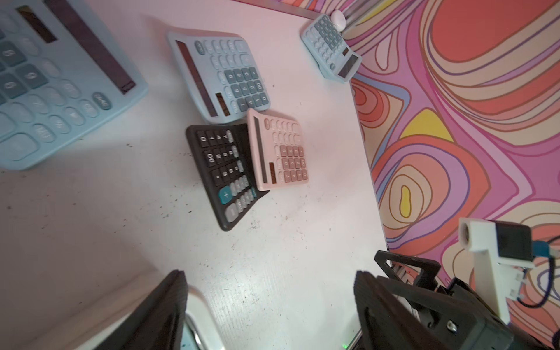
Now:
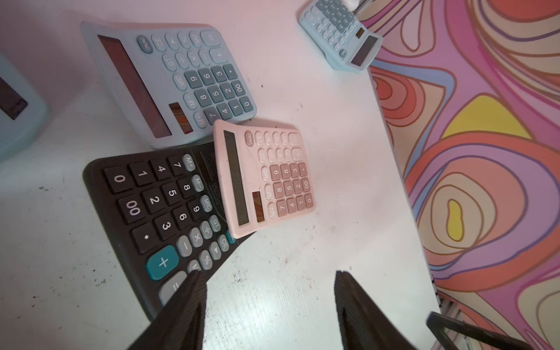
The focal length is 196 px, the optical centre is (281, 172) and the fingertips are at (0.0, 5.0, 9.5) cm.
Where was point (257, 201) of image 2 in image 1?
[272, 169]
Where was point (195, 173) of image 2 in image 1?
[233, 144]
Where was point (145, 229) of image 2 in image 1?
[216, 172]
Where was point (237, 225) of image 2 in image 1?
[262, 182]
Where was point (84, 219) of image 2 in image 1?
[155, 170]
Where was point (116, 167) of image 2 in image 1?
[201, 131]
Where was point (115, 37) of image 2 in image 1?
[183, 41]
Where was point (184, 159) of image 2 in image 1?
[227, 133]
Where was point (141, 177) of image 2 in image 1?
[211, 140]
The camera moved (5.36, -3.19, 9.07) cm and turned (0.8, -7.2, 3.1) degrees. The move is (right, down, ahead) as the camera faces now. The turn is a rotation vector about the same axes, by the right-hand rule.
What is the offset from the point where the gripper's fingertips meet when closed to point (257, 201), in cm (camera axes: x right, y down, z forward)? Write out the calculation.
Same point in image 1: (272, 169)
Lens distortion: small
Without the rotation = (272, 169) rotated by (-0.8, 7.2, -3.1) degrees = (297, 172)
Disparity in x = 297 − 257 = 40 px
Pixels from centre = 297 − 281 = 16 px
Depth = (focal length × move right − pixels from centre × move ahead) / disparity = (196 × 5.36 − 16 × 9.07) / 40 = (1050.56 − 145.12) / 40 = 905.44 / 40 = 22.6 cm
Right of the camera ≈ -2.7 cm
Down from the camera ≈ 3.2 cm
From the fingertips = (right, down, depth) − fingertips = (-2.7, 3.2, 22.6) − (0.0, 5.0, 9.5) = (-2.7, -1.8, 13.1) cm
Between the fingers? no
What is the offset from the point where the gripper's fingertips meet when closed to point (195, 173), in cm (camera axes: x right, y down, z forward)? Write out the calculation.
Same point in image 1: (233, 144)
Lens distortion: small
Without the rotation = (233, 144) rotated by (-0.8, 7.2, -3.1) degrees = (257, 149)
Disparity in x = 257 − 195 = 62 px
Pixels from centre = 257 − 281 = -24 px
Depth = (focal length × move right − pixels from centre × move ahead) / disparity = (196 × 5.36 − (-24) × 9.07) / 62 = (1050.56 − (-217.68)) / 62 = 1268.24 / 62 = 20.5 cm
Right of the camera = (x − centre x) × depth / focal length = (195 − 281) × 20.5 / 196 = -9.0 cm
Down from the camera = (y − centre y) × depth / focal length = (173 − 172) × 20.5 / 196 = 0.1 cm
From the fingertips = (right, down, depth) − fingertips = (-9.0, 0.1, 20.5) − (0.0, 5.0, 9.5) = (-9.0, -4.9, 11.0) cm
Between the fingers? no
